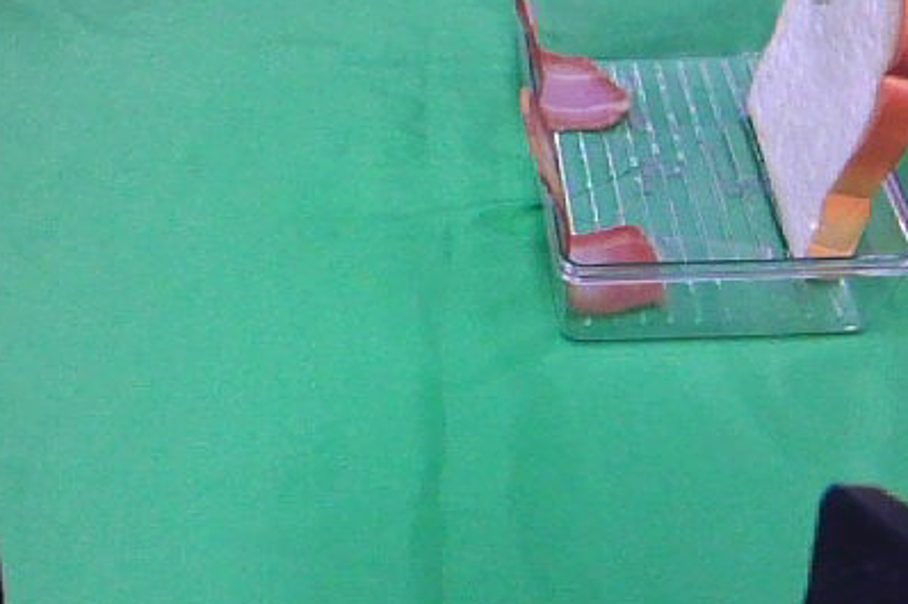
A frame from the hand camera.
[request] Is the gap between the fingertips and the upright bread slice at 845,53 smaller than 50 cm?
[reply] Yes.
